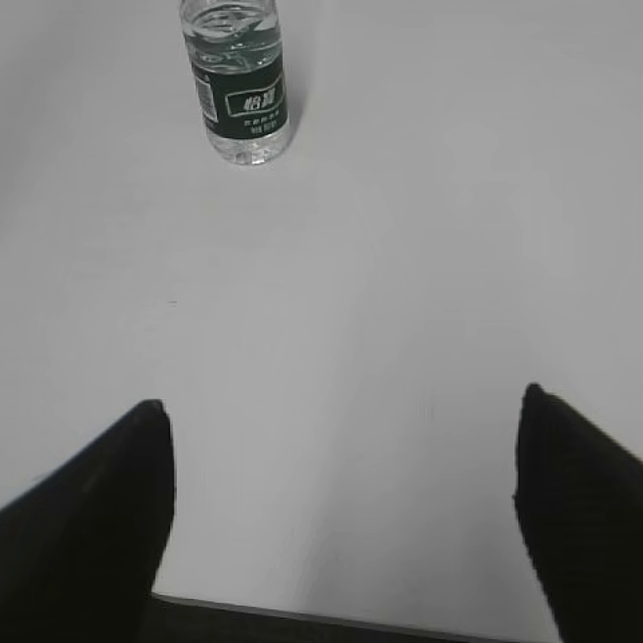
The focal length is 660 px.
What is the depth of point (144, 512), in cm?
10.3
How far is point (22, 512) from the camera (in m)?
0.082
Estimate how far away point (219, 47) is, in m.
0.404
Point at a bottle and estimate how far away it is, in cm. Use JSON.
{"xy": [237, 79], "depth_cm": 41.7}
